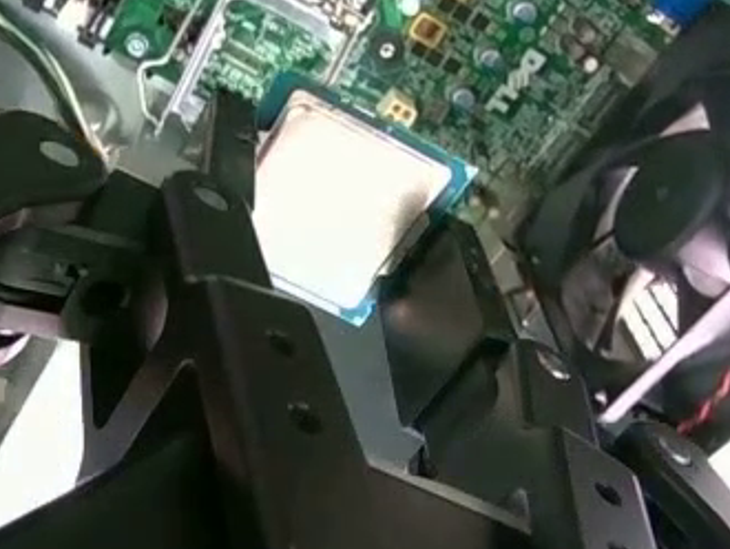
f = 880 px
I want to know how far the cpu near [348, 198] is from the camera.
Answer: about 6.0 inches
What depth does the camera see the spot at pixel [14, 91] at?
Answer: about 12.4 inches
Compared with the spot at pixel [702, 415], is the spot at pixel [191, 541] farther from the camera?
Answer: no
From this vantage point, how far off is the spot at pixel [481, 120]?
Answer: about 12.9 inches
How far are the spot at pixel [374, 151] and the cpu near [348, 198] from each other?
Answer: about 0.4 inches
